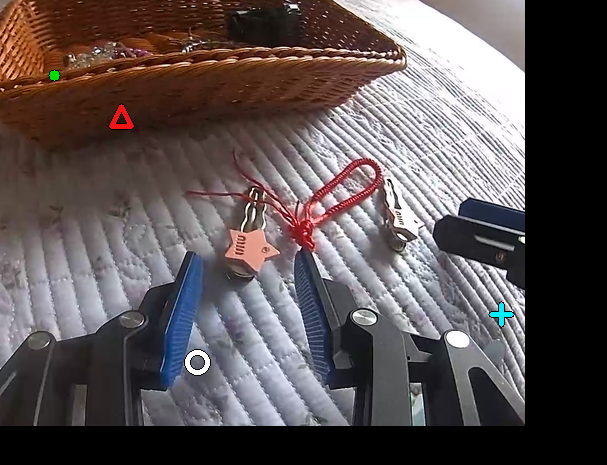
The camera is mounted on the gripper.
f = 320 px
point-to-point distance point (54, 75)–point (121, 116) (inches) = 1.9
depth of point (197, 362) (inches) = 4.4
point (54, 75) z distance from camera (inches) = 4.0
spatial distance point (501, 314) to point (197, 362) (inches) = 7.0
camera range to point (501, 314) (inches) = 5.9
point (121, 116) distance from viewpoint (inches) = 5.8
